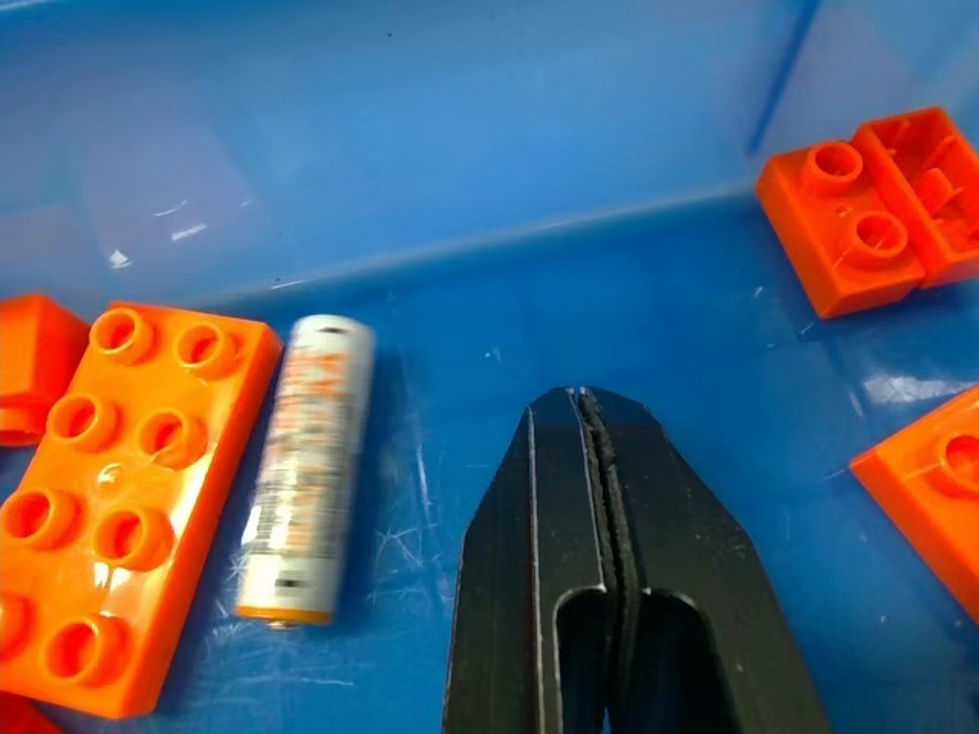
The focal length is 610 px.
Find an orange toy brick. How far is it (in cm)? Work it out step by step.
Pixel: (106, 497)
Edge pixels: (44, 701), (184, 310)
Span in pixels = √((184 - 44)² + (701 - 310)²) = 415 px
Real span ≈ 6.3 cm
Depth = focal length · real span / span in pixels = 610 · 6.3 / 415 = 9.3 cm
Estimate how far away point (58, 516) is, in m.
0.092
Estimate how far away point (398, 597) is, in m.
0.098
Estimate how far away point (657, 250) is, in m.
0.119
